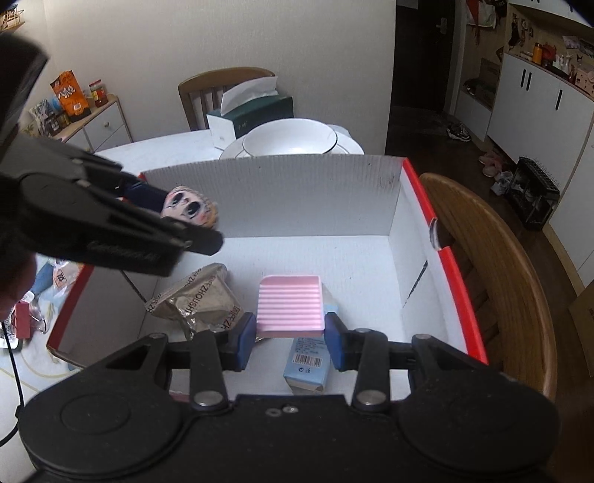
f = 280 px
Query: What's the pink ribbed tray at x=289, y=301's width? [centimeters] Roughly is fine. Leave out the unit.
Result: 4
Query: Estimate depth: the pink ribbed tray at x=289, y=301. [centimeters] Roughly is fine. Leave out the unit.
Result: 16
